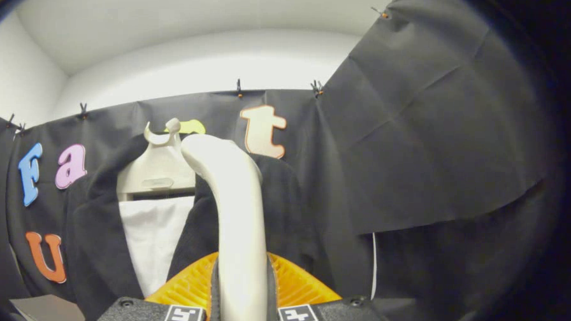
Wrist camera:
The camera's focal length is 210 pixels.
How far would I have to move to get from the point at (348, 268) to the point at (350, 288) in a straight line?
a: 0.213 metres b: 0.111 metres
b

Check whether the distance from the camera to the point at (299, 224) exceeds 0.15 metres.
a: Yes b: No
a

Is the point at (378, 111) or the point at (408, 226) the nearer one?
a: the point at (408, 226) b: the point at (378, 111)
a

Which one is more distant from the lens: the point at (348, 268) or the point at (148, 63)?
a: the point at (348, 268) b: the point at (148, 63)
b

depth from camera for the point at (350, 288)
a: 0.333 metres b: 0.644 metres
b

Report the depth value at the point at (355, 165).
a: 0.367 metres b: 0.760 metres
b

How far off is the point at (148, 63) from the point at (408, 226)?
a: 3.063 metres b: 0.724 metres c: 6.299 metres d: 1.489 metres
d

